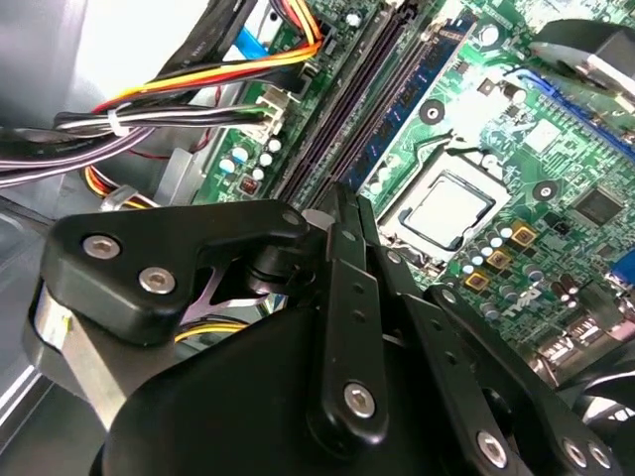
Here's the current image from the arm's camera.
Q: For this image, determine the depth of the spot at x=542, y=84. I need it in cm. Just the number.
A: 16.4
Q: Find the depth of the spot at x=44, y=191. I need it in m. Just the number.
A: 0.173
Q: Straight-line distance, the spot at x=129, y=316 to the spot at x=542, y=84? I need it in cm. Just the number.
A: 17.8
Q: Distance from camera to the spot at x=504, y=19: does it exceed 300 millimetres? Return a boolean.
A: False
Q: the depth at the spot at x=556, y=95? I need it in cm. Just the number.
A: 16.8
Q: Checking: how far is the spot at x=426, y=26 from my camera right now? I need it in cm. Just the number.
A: 16.0
